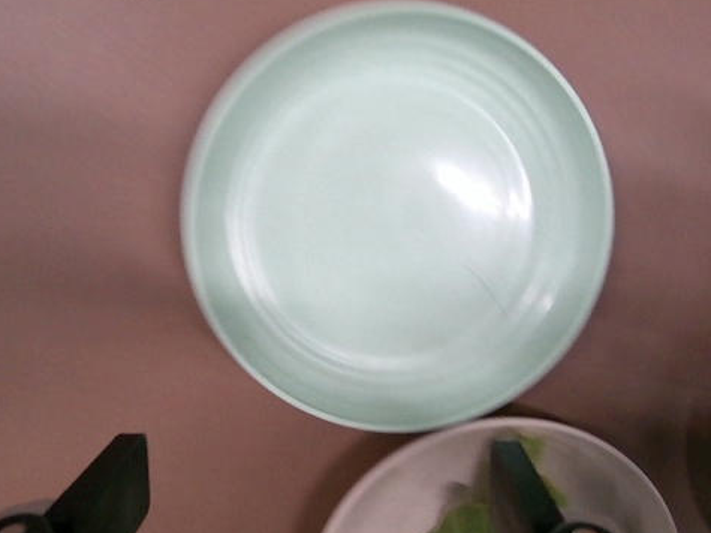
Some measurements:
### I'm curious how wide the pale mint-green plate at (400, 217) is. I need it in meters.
0.201

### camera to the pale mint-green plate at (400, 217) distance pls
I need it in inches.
11.3

